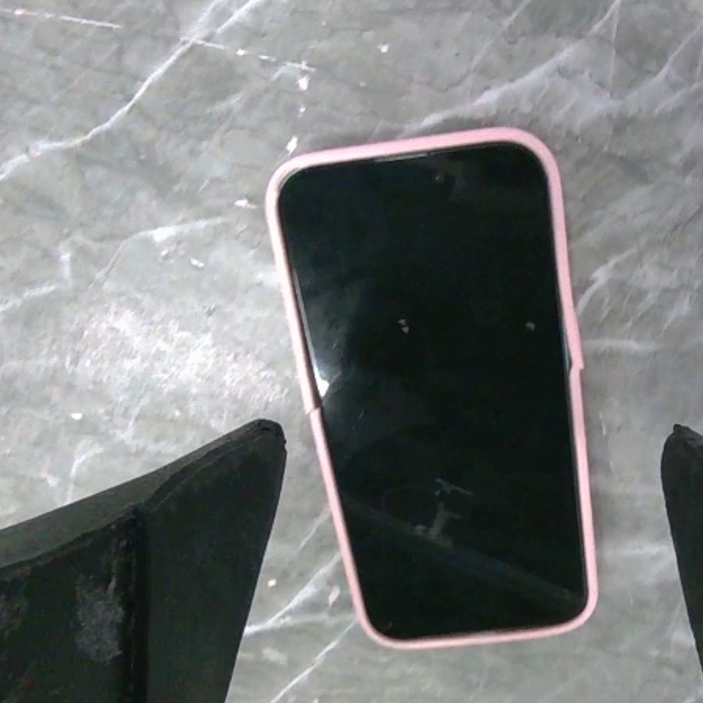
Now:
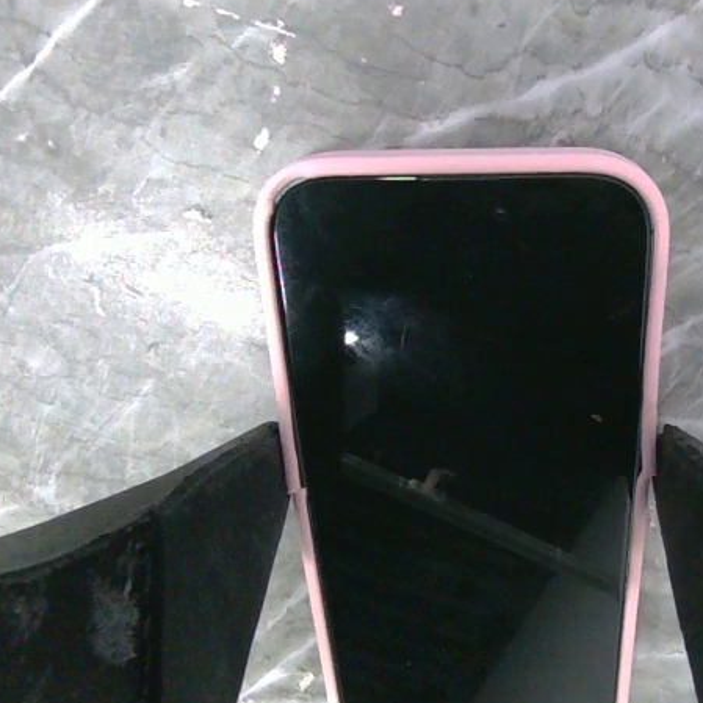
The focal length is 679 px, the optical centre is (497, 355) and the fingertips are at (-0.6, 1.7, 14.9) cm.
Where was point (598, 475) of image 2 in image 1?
[543, 370]
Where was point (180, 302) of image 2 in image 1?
[233, 270]
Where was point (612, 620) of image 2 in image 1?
[578, 513]
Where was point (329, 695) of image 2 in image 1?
[356, 607]
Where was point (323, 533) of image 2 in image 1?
[344, 449]
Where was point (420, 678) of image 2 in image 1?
[427, 578]
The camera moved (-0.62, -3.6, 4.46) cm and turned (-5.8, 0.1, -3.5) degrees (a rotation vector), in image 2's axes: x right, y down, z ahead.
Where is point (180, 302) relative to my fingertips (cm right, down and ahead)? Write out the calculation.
Match in image 1: (233, 270)
Lens distortion: small
With the camera's turn undone = (233, 270) rotated by (5.8, -0.1, 3.5) degrees = (234, 183)
Disparity in y = 183 − 302 = -119 px
Pixels from centre = 183 − 355 = -172 px
Depth = (focal length × move down − pixels from centre × move ahead) ÷ disparity = (679 × (-3.6) − (-172) × 4.46) ÷ (-119) = (-2444.4 − (-767.12)) ÷ (-119) = -1677.28 ÷ (-119) = 14.1 cm
Right of the camera = (x − centre x) × depth ÷ focal length = (180 − 497) × 14.1 ÷ 679 = -6.6 cm
Down from the camera = (y − centre y) × depth ÷ focal length = (302 − 355) × 14.1 ÷ 679 = -1.1 cm
From the fingertips = (right, down, depth) − fingertips = (-6.6, -1.1, 14.1) − (-0.6, 1.7, 14.9) = (-6.0, -2.8, -0.8) cm
Between the fingers? no
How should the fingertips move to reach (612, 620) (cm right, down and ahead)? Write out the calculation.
Match in image 1: (578, 513)
Lens distortion: small
With the camera's turn undone = (578, 513) rotated by (5.8, -0.1, 3.5) degrees = (568, 446)
Disparity in y = 446 − 620 = -174 px
Pixels from centre = 446 − 355 = 91 px
Depth = (focal length × move down − pixels from centre × move ahead) ÷ disparity = (679 × (-3.6) − 91 × 4.46) ÷ (-174) = (-2444.4 − 405.86) ÷ (-174) = -2850.26 ÷ (-174) = 16.4 cm
Right of the camera = (x − centre x) × depth ÷ focal length = (612 − 497) × 16.4 ÷ 679 = 2.8 cm
Down from the camera = (y − centre y) × depth ÷ focal length = (620 − 355) × 16.4 ÷ 679 = 6.4 cm
From the fingertips = (right, down, depth) − fingertips = (2.8, 6.4, 16.4) − (-0.6, 1.7, 14.9) = (3.4, 4.7, 1.5) cm
Between the fingers? no
